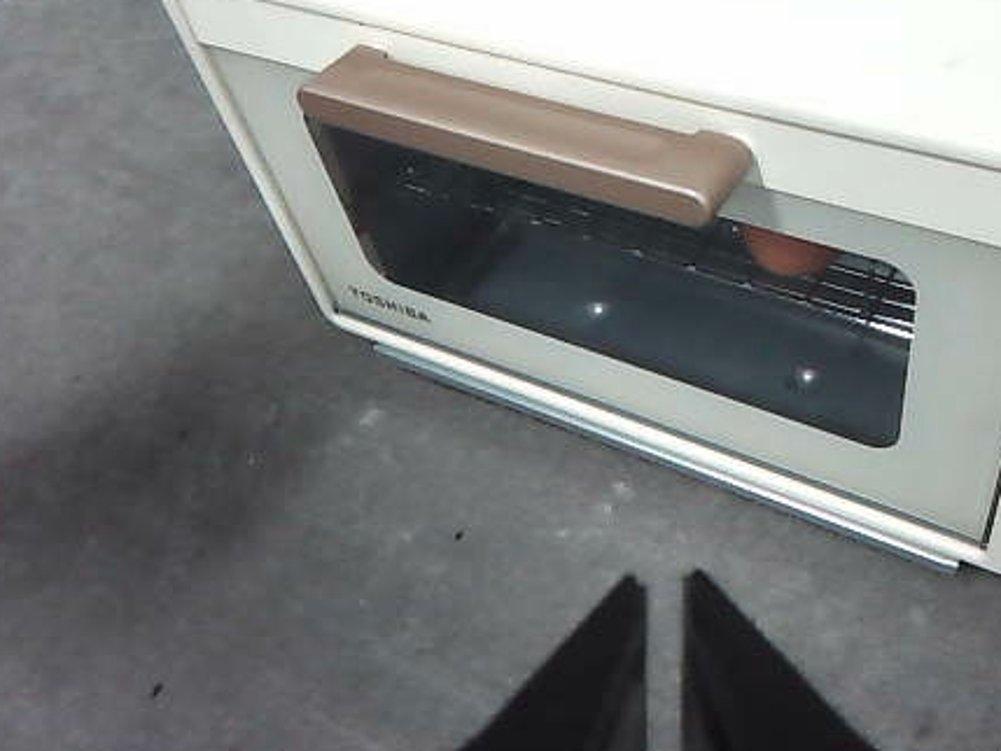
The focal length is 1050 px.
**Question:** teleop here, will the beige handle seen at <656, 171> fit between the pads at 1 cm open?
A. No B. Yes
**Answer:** A. No

